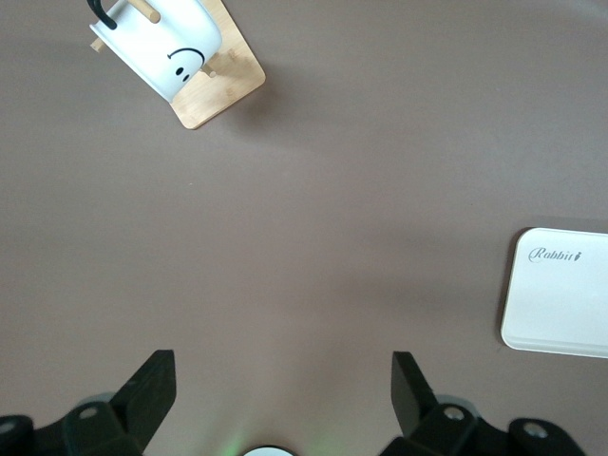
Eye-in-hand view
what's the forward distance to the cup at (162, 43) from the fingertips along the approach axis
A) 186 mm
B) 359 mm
A
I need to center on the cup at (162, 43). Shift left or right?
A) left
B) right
A
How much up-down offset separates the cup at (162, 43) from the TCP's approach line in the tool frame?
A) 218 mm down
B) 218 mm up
B
